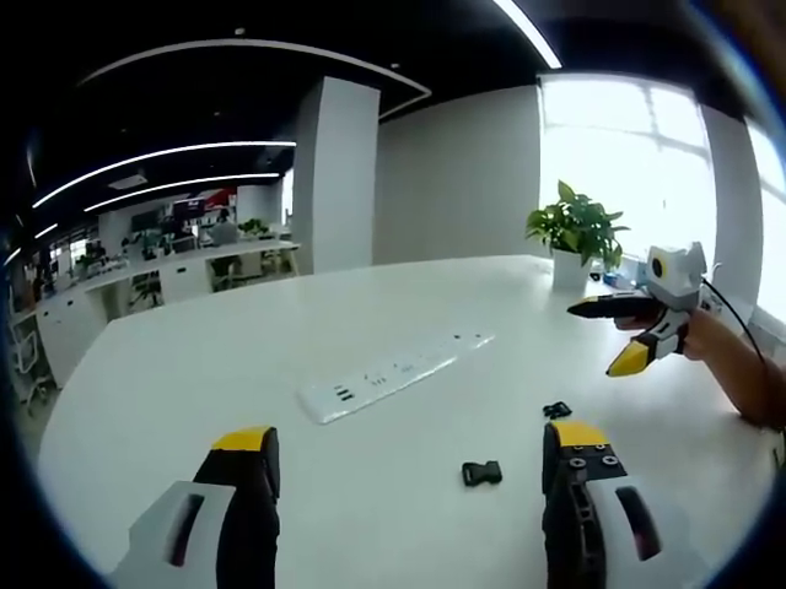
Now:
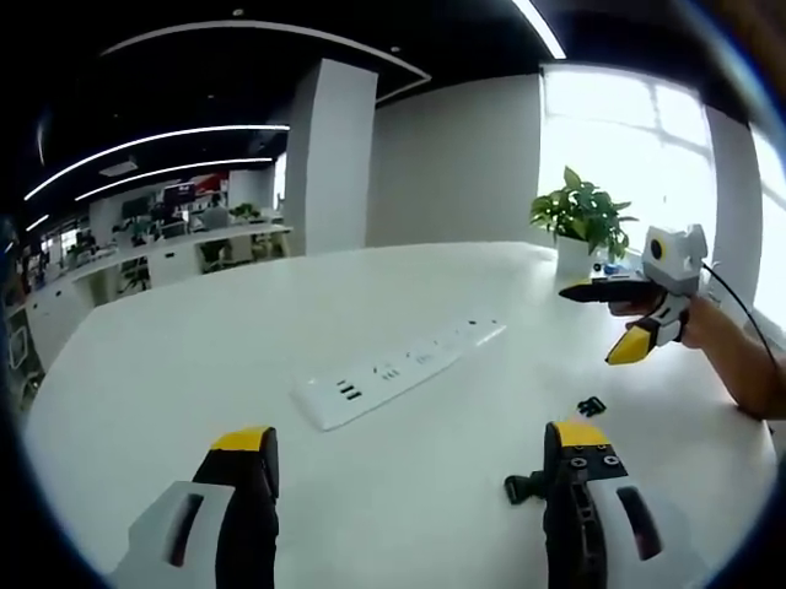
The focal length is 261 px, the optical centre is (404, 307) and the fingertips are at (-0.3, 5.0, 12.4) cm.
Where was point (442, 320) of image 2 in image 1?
[434, 333]
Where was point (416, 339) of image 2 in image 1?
[410, 349]
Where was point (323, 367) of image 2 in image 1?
[323, 374]
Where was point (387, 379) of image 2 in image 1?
[376, 384]
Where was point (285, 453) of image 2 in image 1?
[286, 452]
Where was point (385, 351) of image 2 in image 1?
[378, 361]
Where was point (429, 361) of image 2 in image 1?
[416, 369]
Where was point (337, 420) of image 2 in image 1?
[334, 415]
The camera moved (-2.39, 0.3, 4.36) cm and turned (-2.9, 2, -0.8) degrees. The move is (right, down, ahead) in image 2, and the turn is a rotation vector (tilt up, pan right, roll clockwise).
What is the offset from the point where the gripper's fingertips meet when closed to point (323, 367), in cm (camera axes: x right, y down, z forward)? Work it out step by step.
In image 1: (323, 374)
Lens distortion: small
Without the rotation = (323, 374) rotated by (2.9, -2, 0.8) degrees = (313, 360)
Parallax in x = 313 − 323 = -10 px
Pixels from centre = 313 − 404 = -91 px
Depth = (focal length × move right − pixels from centre × move ahead) / parallax = (261 × (-2.39) − (-91) × 4.36) / (-10) = (-623.79 − (-396.76)) / (-10) = -227.03 / (-10) = 22.7 cm
Right of the camera ≈ -7.4 cm
Down from the camera ≈ 5.5 cm
From the fingertips = (right, down, depth) − fingertips = (-7.4, 5.5, 22.7) − (-0.3, 5.0, 12.4) = (-7.1, 0.5, 10.3) cm
If I closed now, would that point be between the fingertips? no
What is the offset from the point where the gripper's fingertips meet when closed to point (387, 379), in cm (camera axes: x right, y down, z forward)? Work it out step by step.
In image 1: (376, 384)
Lens distortion: small
Without the rotation = (376, 384) rotated by (2.9, -2, 0.8) degrees = (366, 370)
Parallax in x = 366 − 387 = -21 px
Pixels from centre = 366 − 404 = -38 px
Depth = (focal length × move right − pixels from centre × move ahead) / parallax = (261 × (-2.39) − (-38) × 4.36) / (-21) = (-623.79 − (-165.68)) / (-21) = -458.11 / (-21) = 21.8 cm
Right of the camera ≈ -1.4 cm
Down from the camera ≈ 6.2 cm
From the fingertips = (right, down, depth) − fingertips = (-1.4, 6.2, 21.8) − (-0.3, 5.0, 12.4) = (-1.1, 1.2, 9.4) cm
If I closed now, would that point be between the fingertips? no
